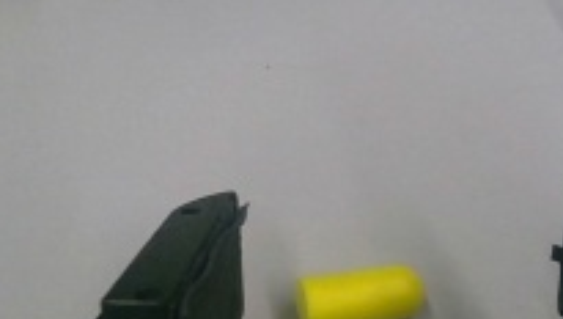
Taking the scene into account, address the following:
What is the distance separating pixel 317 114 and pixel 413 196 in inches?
1.28

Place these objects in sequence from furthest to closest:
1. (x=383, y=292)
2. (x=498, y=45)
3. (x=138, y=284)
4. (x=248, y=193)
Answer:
1. (x=498, y=45)
2. (x=248, y=193)
3. (x=383, y=292)
4. (x=138, y=284)

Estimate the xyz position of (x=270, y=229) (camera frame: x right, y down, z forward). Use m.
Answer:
(-0.002, 0.015, 0.130)

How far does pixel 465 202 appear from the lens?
0.438 feet

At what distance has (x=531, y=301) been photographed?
0.119 metres

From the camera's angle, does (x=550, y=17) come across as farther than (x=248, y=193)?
Yes

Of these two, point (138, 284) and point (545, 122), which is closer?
point (138, 284)

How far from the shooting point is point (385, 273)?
0.369 feet

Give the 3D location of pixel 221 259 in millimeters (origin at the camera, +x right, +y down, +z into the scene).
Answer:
(-8, 13, 79)

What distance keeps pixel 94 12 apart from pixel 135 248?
76 mm

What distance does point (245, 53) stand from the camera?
0.533ft

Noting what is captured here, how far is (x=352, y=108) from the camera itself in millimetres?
151

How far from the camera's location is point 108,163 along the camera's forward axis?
0.463 feet

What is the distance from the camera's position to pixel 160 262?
2.86 inches

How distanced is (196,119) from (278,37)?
0.116ft

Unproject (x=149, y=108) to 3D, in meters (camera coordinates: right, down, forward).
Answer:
(-0.031, -0.012, 0.151)

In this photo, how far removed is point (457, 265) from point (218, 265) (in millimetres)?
66

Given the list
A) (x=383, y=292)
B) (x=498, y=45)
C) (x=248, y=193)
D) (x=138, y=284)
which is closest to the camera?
(x=138, y=284)

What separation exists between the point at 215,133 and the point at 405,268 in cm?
5.8

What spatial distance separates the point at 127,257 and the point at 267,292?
30 millimetres

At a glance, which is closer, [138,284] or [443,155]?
[138,284]

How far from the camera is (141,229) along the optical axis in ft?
0.428

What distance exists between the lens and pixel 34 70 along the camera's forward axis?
15.9cm
